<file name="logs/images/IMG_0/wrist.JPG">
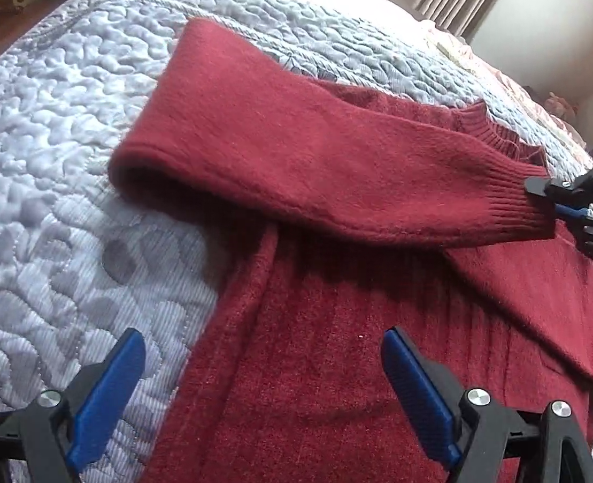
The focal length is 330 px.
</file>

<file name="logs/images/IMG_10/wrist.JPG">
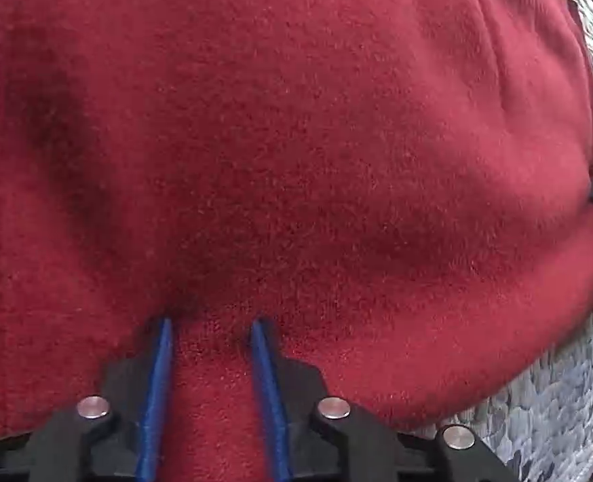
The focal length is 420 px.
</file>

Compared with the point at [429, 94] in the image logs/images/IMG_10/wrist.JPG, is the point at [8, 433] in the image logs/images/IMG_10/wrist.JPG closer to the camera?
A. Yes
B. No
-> A
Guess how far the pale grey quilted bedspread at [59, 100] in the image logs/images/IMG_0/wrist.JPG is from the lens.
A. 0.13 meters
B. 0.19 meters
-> B
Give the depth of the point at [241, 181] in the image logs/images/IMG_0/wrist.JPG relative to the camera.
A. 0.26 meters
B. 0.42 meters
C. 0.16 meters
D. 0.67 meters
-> C
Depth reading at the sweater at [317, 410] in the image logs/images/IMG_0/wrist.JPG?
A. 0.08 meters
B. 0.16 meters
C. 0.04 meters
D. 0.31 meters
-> B
